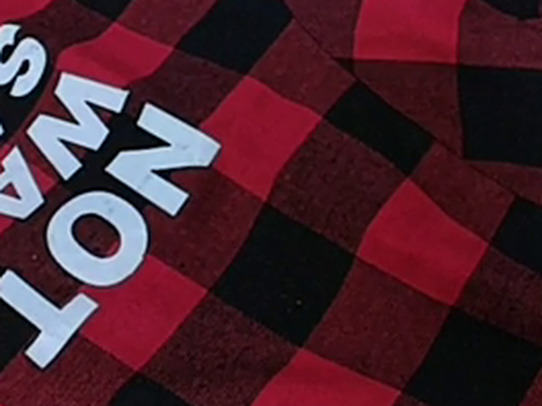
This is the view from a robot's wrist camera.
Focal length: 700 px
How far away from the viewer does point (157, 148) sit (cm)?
~26 cm
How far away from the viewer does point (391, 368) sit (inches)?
~9 in
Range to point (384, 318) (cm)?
~23 cm
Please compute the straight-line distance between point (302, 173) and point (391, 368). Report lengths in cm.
~7 cm
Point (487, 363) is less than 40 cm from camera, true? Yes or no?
Yes
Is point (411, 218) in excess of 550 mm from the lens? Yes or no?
No
